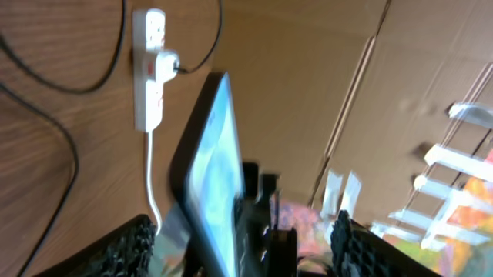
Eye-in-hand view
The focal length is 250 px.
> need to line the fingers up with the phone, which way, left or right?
Left.
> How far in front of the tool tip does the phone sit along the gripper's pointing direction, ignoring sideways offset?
Around 2.1 centimeters.
